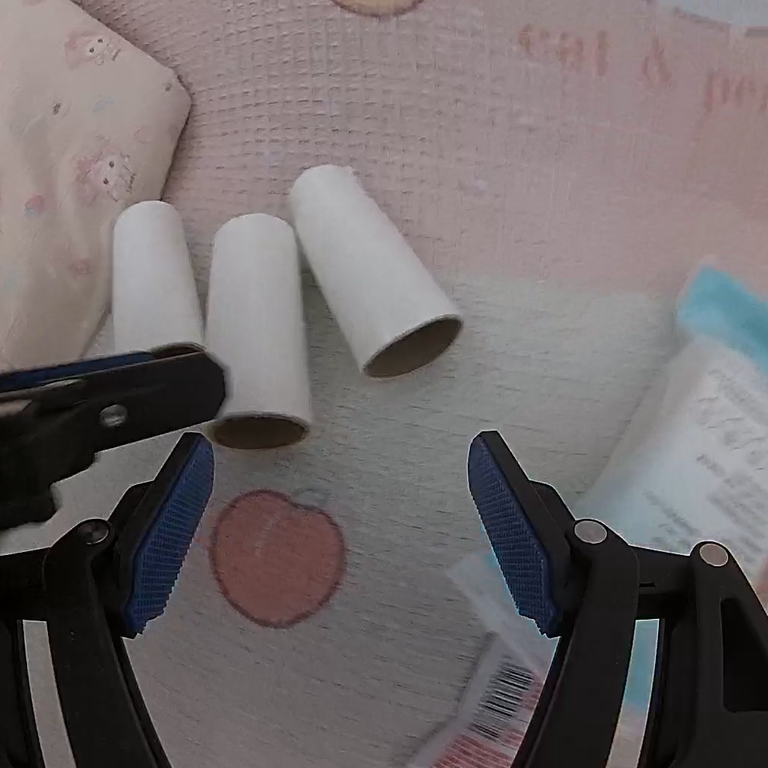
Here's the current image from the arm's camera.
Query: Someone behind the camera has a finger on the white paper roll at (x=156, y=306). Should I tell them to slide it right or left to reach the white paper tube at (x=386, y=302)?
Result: right
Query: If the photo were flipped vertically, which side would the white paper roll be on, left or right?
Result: left
